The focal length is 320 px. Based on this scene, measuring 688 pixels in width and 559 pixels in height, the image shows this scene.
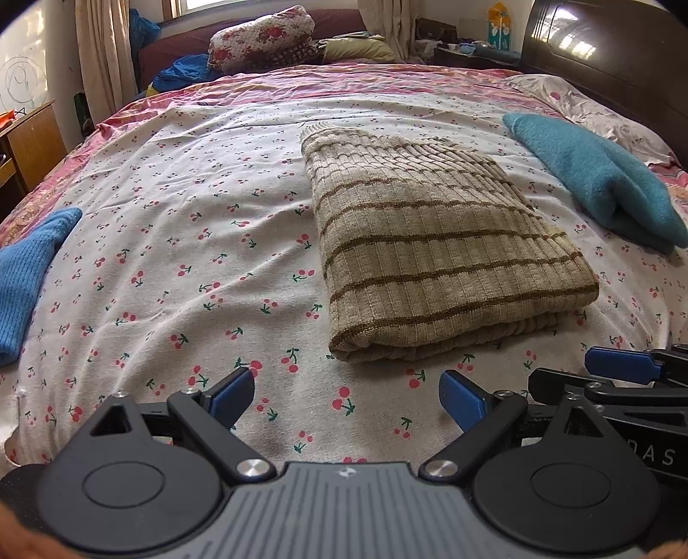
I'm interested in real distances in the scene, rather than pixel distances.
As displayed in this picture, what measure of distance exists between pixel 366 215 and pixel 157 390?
18.0 centimetres

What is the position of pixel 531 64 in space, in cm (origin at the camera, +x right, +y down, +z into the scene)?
(91.8, -116.6, 107.5)

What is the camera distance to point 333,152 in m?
0.283

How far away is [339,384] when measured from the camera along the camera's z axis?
189mm

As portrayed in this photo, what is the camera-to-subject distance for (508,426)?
75mm

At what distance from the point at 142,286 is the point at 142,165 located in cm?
29.3

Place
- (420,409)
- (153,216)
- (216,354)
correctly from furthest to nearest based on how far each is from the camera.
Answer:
(153,216)
(216,354)
(420,409)

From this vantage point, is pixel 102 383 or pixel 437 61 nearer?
pixel 102 383

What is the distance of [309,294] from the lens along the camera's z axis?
0.238 meters

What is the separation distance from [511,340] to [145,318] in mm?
273

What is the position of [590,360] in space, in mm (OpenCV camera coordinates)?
(161, 41, 164)

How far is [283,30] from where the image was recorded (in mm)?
1222

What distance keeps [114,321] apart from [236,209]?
0.156 meters

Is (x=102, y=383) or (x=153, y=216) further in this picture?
(x=153, y=216)

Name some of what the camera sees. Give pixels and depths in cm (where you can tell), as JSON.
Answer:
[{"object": "dark headboard", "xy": [610, 56]}, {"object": "folded teal garment", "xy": [597, 176], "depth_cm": 25.6}, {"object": "cherry-print sheet", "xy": [180, 224], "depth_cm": 28.1}, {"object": "blue knit garment", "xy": [26, 275]}]

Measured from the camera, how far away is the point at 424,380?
0.186 m

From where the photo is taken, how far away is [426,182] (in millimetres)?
226

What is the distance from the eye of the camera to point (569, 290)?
18.1cm
